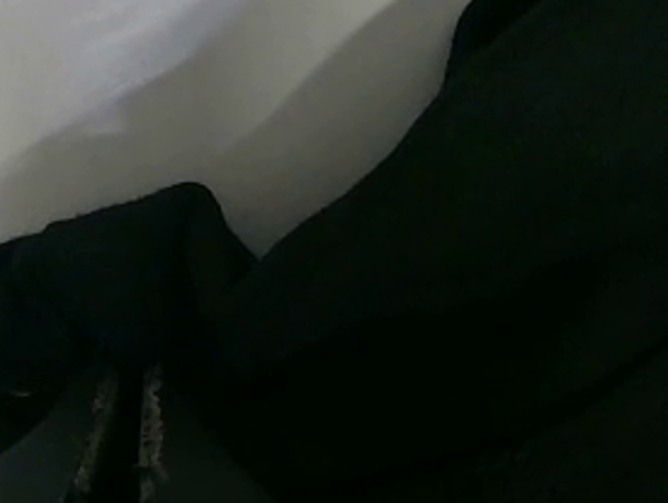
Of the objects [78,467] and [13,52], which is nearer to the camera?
[78,467]

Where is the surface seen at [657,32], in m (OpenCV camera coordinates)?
(0.046, -0.032, 0.147)

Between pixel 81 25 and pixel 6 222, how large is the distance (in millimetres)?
30

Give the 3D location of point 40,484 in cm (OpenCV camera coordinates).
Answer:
(-2.8, 2.2, 8.8)

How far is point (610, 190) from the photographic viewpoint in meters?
0.157

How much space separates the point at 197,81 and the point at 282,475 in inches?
2.75

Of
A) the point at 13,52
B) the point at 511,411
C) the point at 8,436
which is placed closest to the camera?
the point at 13,52

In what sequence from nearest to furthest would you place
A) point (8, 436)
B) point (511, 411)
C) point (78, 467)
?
point (78, 467)
point (8, 436)
point (511, 411)

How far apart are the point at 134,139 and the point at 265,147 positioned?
0.020 m

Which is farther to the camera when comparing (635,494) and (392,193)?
(635,494)

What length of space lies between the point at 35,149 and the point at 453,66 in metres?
0.061

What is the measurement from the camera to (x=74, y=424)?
0.105 m

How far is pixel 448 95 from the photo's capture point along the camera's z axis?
0.142 m

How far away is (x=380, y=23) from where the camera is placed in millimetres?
137

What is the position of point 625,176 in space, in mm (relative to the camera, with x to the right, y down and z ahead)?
(44, -12, 156)

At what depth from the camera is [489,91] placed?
14.3 cm

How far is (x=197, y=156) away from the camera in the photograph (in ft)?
0.450

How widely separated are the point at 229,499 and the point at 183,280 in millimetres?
55

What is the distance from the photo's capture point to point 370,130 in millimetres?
145

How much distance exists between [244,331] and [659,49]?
0.074 meters

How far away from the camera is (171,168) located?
13.6 cm

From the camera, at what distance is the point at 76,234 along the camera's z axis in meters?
0.133

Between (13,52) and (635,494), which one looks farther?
(635,494)
